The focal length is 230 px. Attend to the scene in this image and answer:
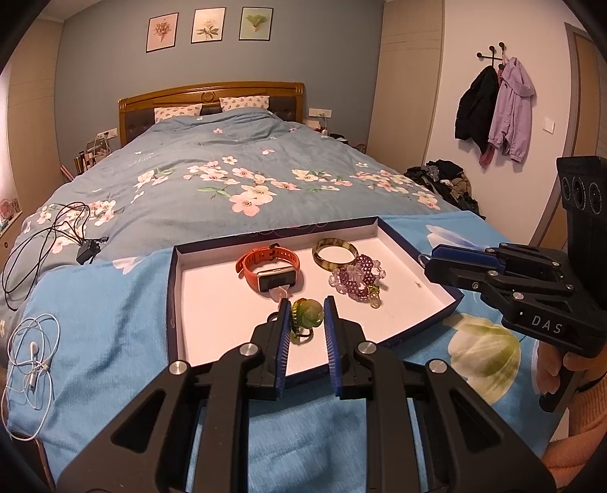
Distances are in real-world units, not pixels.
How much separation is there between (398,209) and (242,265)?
1.747 ft

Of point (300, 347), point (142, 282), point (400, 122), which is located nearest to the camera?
point (300, 347)

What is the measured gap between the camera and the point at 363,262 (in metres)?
0.267

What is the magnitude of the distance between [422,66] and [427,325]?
7.581 ft

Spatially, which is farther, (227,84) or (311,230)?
(227,84)

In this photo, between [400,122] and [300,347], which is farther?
[400,122]

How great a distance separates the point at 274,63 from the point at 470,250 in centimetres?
235.9

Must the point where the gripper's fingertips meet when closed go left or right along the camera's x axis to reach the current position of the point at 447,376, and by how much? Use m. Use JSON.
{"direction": "right", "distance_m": 0.047}

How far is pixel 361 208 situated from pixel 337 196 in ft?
0.279

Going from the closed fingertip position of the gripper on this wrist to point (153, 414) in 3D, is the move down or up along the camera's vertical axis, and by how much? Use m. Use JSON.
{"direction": "down", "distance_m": 0.017}

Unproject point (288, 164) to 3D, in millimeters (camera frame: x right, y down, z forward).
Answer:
(-76, -344, 955)

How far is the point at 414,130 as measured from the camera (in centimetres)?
182.4

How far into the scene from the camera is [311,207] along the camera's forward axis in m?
0.561

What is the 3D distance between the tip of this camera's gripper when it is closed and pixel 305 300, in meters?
0.010

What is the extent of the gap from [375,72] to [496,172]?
1.751 meters

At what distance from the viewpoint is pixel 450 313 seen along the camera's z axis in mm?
230

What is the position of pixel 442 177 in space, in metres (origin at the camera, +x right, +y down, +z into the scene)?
(0.989, -0.488, 1.446)

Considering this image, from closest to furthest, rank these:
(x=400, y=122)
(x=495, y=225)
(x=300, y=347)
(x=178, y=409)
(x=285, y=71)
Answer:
(x=178, y=409), (x=300, y=347), (x=495, y=225), (x=285, y=71), (x=400, y=122)

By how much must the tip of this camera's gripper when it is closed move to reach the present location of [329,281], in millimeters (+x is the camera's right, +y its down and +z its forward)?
(26, 8, 136)

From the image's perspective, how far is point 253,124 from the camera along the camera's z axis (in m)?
1.545

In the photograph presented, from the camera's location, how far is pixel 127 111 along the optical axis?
4.529 ft

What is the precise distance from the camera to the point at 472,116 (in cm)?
111.2

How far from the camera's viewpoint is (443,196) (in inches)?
55.23

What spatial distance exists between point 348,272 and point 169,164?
0.770 metres

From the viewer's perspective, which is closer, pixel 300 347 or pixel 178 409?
pixel 178 409

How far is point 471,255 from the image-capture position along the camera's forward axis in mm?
140

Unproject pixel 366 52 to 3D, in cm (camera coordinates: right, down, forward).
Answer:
(65.8, -209.0, 184.1)
